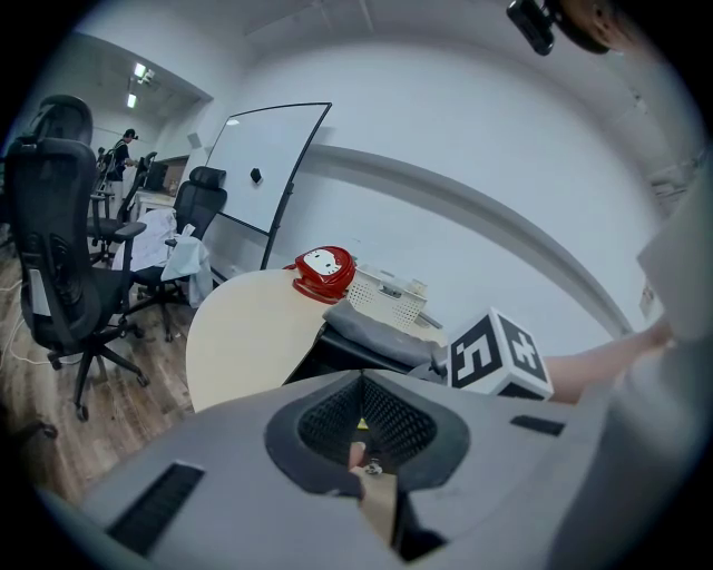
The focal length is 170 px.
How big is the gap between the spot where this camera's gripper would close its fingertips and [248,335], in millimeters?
258

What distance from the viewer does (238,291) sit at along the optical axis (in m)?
0.38

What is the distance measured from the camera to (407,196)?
0.92 m

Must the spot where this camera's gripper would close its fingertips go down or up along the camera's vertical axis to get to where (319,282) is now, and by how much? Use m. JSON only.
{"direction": "up", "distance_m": 0.061}

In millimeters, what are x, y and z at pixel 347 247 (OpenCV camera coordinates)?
(-69, -236, 1058)

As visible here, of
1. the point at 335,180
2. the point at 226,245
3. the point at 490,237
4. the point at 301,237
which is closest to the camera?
the point at 490,237

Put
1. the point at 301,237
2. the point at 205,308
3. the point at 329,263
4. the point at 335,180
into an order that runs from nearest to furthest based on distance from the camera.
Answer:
1. the point at 205,308
2. the point at 329,263
3. the point at 335,180
4. the point at 301,237

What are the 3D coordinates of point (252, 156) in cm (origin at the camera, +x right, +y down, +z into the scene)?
(-72.9, -88.8, 88.2)

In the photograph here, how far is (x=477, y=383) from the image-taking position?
0.307ft

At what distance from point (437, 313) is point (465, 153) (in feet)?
3.06

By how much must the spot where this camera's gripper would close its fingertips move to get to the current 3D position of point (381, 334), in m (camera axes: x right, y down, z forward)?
(0.034, 0.036, 0.179)

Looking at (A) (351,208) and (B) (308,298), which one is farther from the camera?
(A) (351,208)

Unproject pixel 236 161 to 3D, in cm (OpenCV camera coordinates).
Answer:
(-90.6, -91.9, 92.9)

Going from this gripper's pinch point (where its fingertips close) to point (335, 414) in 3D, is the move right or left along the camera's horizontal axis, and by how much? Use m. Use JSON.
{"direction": "left", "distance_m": 0.019}

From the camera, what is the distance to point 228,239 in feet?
4.45

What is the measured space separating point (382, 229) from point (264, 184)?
788 millimetres

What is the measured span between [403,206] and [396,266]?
0.37 meters

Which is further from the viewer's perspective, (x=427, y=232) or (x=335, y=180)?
(x=335, y=180)

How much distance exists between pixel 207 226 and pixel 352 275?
1.21 metres

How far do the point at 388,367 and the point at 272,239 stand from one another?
93.4 centimetres

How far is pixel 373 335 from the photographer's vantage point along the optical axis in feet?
0.88

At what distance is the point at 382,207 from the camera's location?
965 mm

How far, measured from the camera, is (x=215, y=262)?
1.46 m

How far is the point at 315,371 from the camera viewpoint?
0.25m

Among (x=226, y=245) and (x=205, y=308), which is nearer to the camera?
(x=205, y=308)

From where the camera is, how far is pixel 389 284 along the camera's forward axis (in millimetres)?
485

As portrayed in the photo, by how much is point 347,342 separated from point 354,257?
0.53 meters
